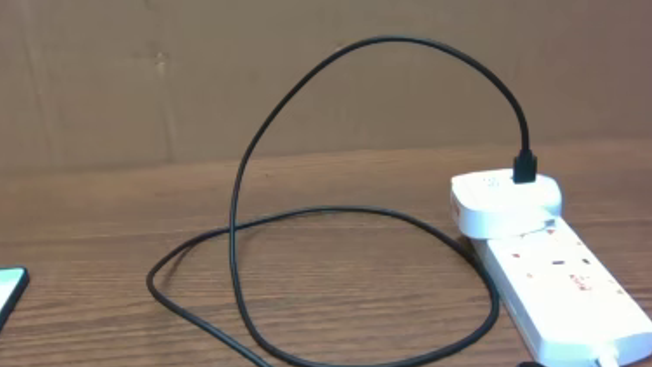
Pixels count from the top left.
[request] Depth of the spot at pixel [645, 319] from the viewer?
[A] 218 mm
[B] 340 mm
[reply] B
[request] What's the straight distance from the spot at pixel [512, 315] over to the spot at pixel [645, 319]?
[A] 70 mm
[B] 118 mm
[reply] A
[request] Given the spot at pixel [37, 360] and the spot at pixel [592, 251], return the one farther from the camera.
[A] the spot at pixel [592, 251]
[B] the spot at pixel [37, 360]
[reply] A
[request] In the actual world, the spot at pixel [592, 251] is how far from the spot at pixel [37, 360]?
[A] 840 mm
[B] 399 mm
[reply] B
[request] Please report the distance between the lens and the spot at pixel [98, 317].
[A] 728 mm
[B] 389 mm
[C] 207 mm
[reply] B
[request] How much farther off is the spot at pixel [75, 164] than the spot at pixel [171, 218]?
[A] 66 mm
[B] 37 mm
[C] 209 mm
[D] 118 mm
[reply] D
